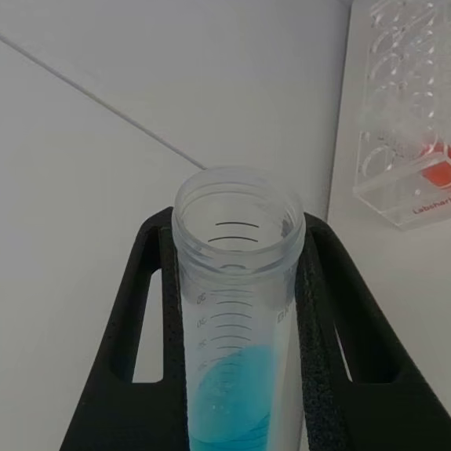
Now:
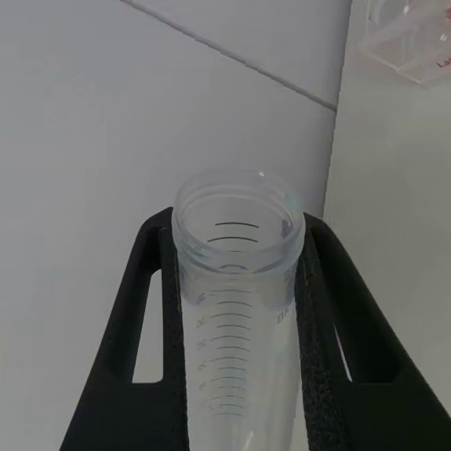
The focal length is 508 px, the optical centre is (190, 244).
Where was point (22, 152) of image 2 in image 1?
[63, 254]
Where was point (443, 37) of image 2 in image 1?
[417, 191]
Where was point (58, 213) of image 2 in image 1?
[89, 311]
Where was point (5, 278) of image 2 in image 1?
[36, 367]
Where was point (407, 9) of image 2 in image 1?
[391, 167]
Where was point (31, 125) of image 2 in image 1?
[74, 232]
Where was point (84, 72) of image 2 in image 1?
[121, 193]
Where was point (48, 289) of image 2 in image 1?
[73, 382]
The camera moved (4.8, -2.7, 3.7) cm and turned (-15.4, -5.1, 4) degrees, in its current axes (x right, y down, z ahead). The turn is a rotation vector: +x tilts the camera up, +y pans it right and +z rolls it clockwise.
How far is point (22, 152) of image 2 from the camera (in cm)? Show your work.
Same point in image 1: (63, 254)
Lens distortion: small
Corrected for the turn = (63, 254) rotated by (15.4, 5.1, -4) degrees = (104, 123)
Parallax in x = 104 - 22 = 82 px
Pixels from centre = 104 - 190 = -86 px
Depth = (focal length × move right - pixels from centre × move ahead) / parallax = (508 × 4.8 - (-86) × 3.7) / 82 = (2438.4 - (-318.2)) / 82 = 2756.6 / 82 = 33.6 cm
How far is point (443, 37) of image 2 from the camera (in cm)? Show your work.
Same point in image 1: (417, 191)
Lens distortion: small
Corrected for the turn = (417, 191) rotated by (15.4, 5.1, -4) degrees = (484, 19)
Parallax in x = 484 - 443 = 41 px
Pixels from centre = 484 - 190 = 294 px
Depth = (focal length × move right - pixels from centre × move ahead) / parallax = (508 × 4.8 - 294 × 3.7) / 41 = (2438.4 - 1087.8) / 41 = 1350.6 / 41 = 32.9 cm
